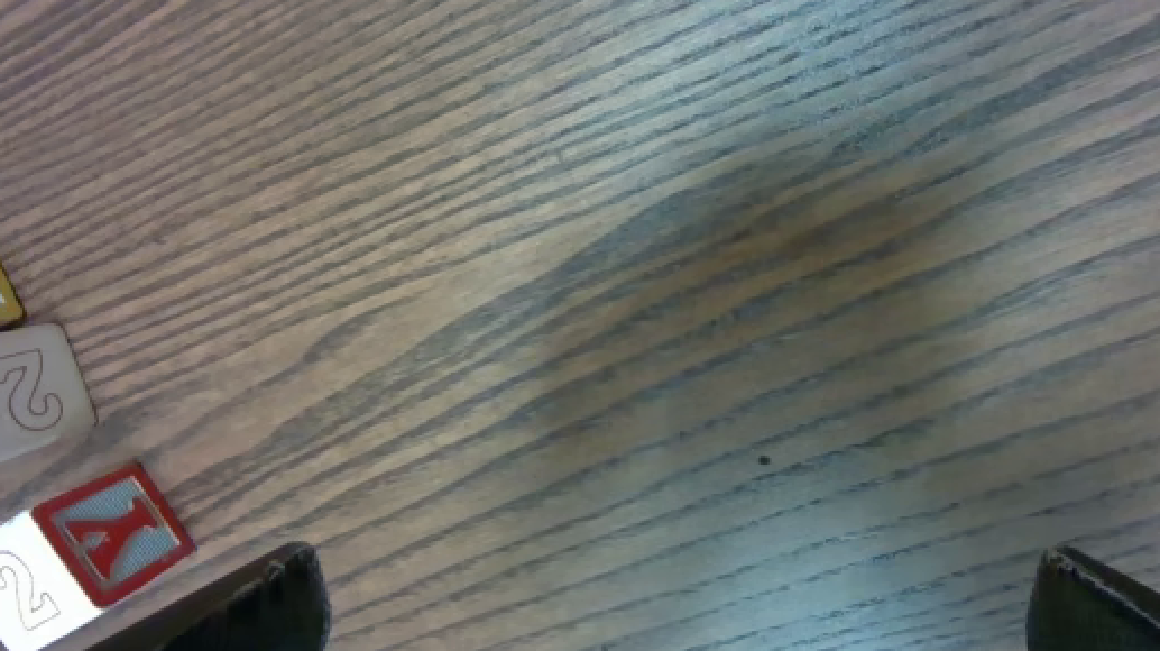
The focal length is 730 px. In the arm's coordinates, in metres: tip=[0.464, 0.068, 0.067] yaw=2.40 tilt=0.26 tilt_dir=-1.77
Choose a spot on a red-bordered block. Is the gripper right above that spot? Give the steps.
Red-bordered block: pixel (120, 537)
Going straight down, the gripper lands at: (719, 407)
Offset right in the image ≈ -0.150 m
Offset up in the image ≈ -0.038 m
Image right, in the arm's axes = (cos(yaw), sin(yaw)) = (cos(2.40), sin(2.40)) = (-0.737, 0.675)
Image up, in the arm's axes = (-sin(yaw), cos(yaw)) = (-0.675, -0.737)
Move = offset right × image right + offset up × image up = -0.150 × (-0.737, 0.675) + (-0.038) × (-0.675, -0.737) = (0.136, -0.073) m
Target = tip + move = (0.464, 0.068) + (0.136, -0.073) = (0.600, -0.005) m
Distance to move = √(0.136² + (-0.073)²) = 0.154 m
Lined up (within 0.02 m)? 0.154 ≥ 0.02, so no
